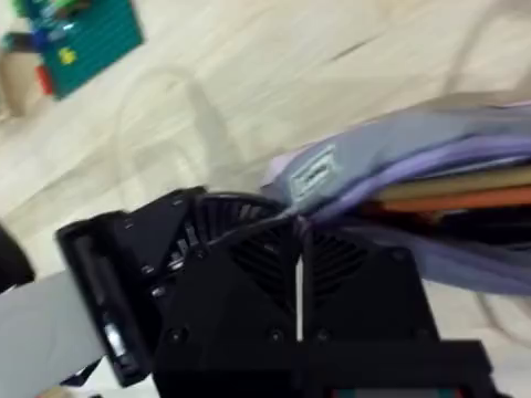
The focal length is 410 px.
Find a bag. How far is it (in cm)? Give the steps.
Pixel: (409, 145)
Edges: (453, 110), (453, 284)
Size in pixels = 284 - 110 = 174 px
True size ≈ 8.4 cm
Depth = focal length × true size / size in pixels = 410 × 8.4 / 174 = 19.8 cm
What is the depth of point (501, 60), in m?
0.24
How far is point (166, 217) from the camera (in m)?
0.24
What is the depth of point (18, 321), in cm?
20.3
